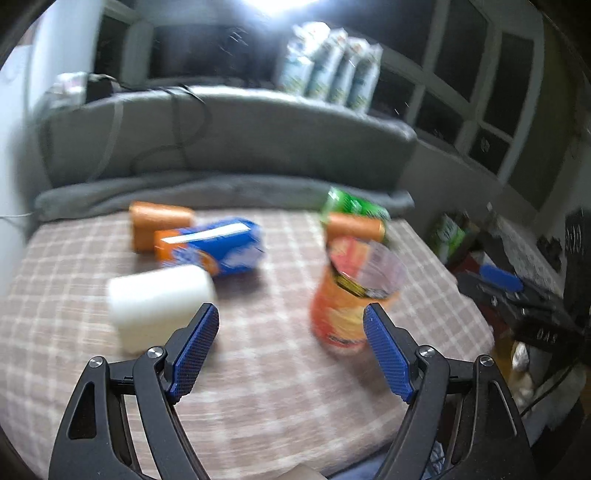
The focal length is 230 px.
Is the surface at <308, 236> or is the surface at <396, 174> the farther one from the camera?
=> the surface at <396, 174>
Estimate how far from the lens the surface at <183, 342> is. Round it.
=> 8 cm
Check if the surface at <233, 195> is closer to camera than the surface at <201, 385>.
=> nope
Say the depth of the surface at <268, 96>. Round it.
=> 32 cm
Tell me the distance between the camera and the surface at <388, 180>. Round it.
=> 50 cm
How much is the distance from the surface at <233, 195> to the surface at <201, 385>? Round it.
=> 29 cm
Can you estimate how far the surface at <183, 342> is from the surface at <388, 180>? Round it.
=> 54 cm
